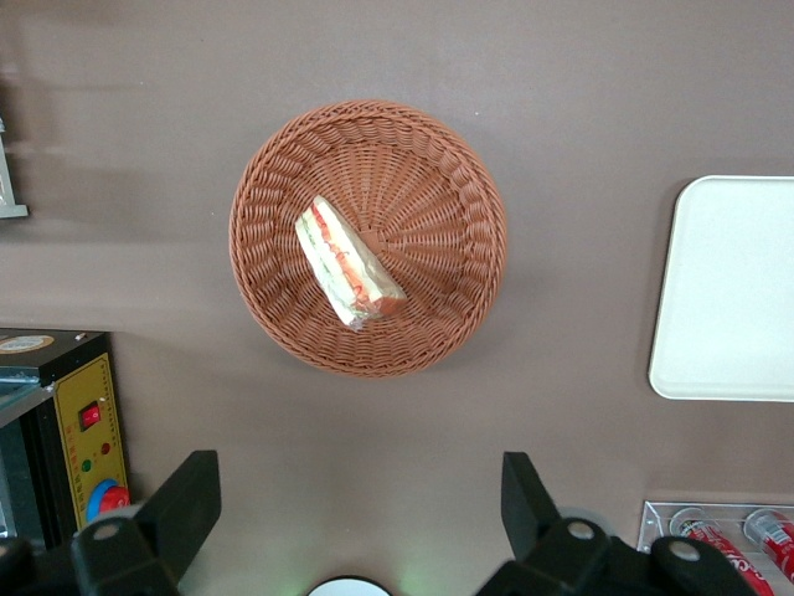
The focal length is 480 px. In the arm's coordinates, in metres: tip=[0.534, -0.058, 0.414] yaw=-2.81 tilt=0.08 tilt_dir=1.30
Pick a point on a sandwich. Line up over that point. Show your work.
Sandwich: pixel (349, 261)
Where the gripper would land: (404, 268)
Error right in the picture ≈ -0.050 m
Error up in the picture ≈ 0.021 m
Picture right, in the arm's axes = (cos(yaw), sin(yaw)) = (cos(-2.81), sin(-2.81)) = (-0.946, -0.326)
Picture up, in the arm's axes = (-sin(yaw), cos(yaw)) = (0.326, -0.946)
Move = error right × picture right + error up × picture up = -0.050 × (-0.946, -0.326) + 0.021 × (0.326, -0.946) = (0.054, -0.004) m
Target = tip + move = (0.534, -0.058) + (0.054, -0.004) = (0.588, -0.062) m
Length of the move = √(0.054² + (-0.004)²) = 0.054 m
Lined up already (within 0.02 m)? 0.054 ≥ 0.02, so no
